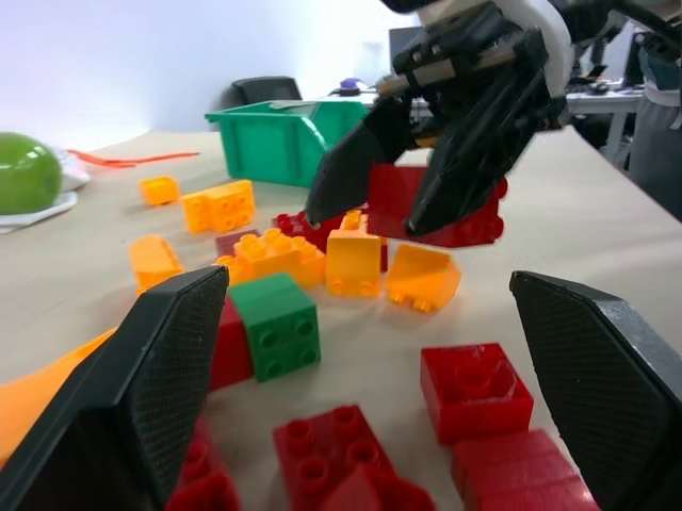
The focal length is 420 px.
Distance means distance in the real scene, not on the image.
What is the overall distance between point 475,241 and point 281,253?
0.340 feet

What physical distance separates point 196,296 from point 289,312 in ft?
0.30

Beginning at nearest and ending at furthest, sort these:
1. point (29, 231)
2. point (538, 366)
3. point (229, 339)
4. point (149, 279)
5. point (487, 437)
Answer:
1. point (538, 366)
2. point (487, 437)
3. point (229, 339)
4. point (149, 279)
5. point (29, 231)

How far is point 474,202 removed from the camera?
0.504ft

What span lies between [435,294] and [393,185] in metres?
0.07

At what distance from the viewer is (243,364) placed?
0.18m

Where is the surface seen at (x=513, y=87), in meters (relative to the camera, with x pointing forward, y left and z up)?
(0.150, -0.062, 0.061)

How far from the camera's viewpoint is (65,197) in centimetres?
43.0

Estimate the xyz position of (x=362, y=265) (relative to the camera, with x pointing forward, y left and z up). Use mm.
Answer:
(227, -12, -4)

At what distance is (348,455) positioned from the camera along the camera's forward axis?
11.9 centimetres

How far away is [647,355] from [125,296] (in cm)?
25.7

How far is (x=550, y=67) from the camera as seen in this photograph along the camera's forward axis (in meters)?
0.16

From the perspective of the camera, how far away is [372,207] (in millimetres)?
192

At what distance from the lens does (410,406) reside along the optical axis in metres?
0.16

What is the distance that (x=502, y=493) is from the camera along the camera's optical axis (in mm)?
112

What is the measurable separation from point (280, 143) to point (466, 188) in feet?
1.04

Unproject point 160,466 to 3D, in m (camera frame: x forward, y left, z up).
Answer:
(0.064, 0.028, -0.032)

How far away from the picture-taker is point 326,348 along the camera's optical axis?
0.20 m

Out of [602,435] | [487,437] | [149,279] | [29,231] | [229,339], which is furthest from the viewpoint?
[29,231]

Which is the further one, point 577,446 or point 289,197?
point 289,197

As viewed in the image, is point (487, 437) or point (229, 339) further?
point (229, 339)

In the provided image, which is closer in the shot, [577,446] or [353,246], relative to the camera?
[577,446]

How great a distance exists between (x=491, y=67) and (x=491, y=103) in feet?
0.05
